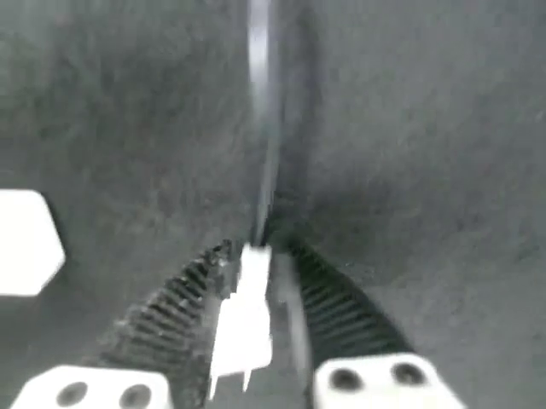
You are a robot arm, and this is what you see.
**Guess how far the point at <537, 287> is from the lens.**
0.141 metres

**Depth order question: does the point at <327, 349> come after the point at <55, 164> going away from the camera? True or false?**
false

**Pick the farther one: the point at <372, 106> or the point at <330, 360>.**
the point at <372, 106>

**Tell me which of the point at <248, 137> and the point at <24, 373> sits nearer to the lens.**
the point at <248, 137>

**how far between the point at <372, 106> and the point at <537, 287>**
0.096 metres

**how far apart the point at <330, 360> and the point at <24, 373>**
0.175 metres

